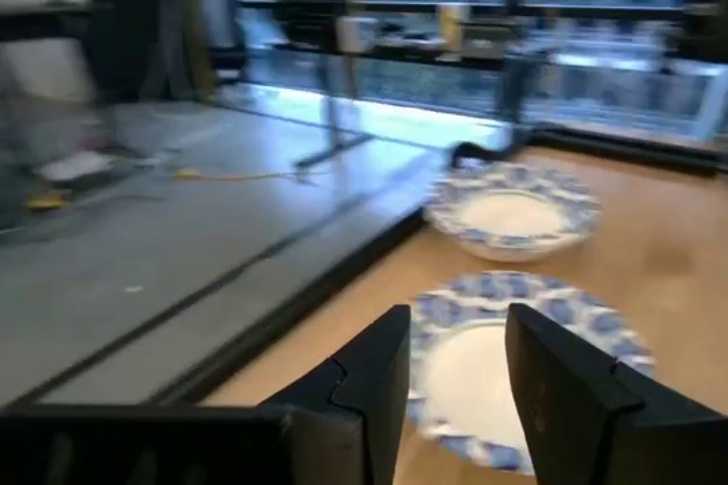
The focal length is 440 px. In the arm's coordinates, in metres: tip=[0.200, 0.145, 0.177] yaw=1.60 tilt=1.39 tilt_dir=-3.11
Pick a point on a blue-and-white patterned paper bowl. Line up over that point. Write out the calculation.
Blue-and-white patterned paper bowl: at (517, 210)
Spot straight below the gripper: below the image
Error right in the image: about 0.104 m
Error up in the image: about 0.391 m
Image right, in the arm's axes = (cos(yaw), sin(yaw)) = (cos(1.60), sin(1.60)) = (-0.029, 1.000)
Image up, in the arm's axes = (-sin(yaw), cos(yaw)) = (-1.000, -0.029)
Move = error right * image right + error up * image up = 0.104 * (-0.029, 1.000) + 0.391 * (-1.000, -0.029) = (-0.394, 0.093) m
Goal = tip + move = (0.200, 0.145) + (-0.394, 0.093) = (-0.194, 0.238) m
Distance to move = sqrt((-0.394)^2 + 0.093^2) = 0.405 m
Lined up before the move (within 0.02 m)? 0.405 >= 0.02, so no
